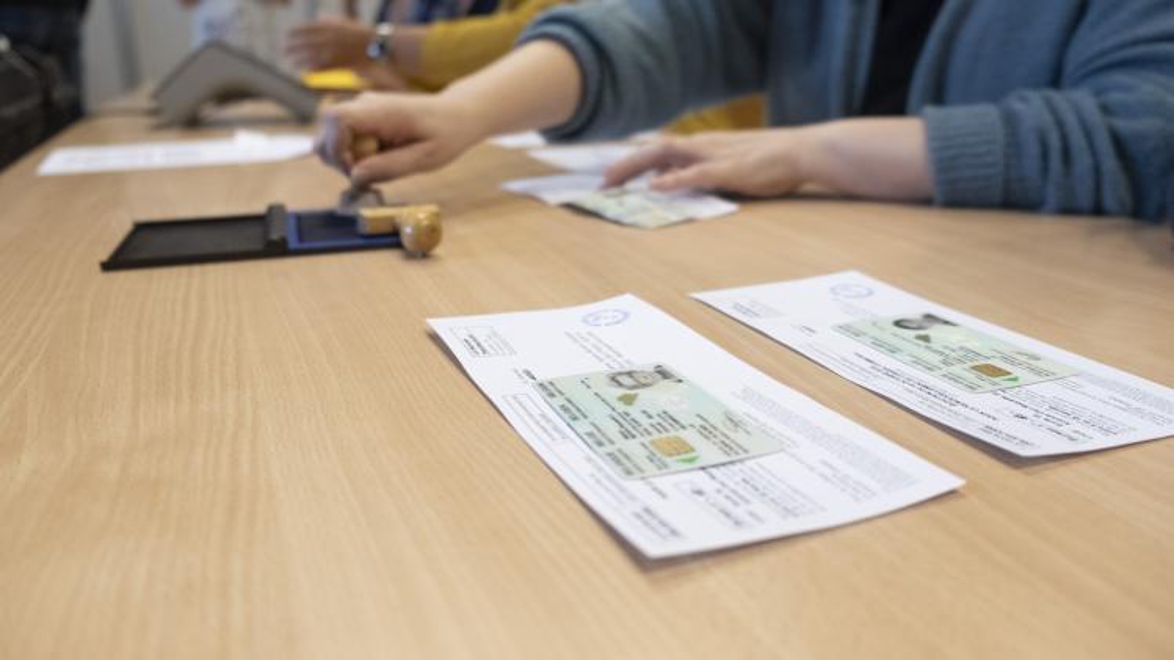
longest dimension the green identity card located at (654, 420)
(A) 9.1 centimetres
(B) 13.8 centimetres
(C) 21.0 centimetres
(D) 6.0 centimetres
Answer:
A
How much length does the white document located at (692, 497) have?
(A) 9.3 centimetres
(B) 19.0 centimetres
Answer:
B
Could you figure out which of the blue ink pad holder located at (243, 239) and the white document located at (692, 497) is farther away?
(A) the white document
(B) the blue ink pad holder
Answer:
B
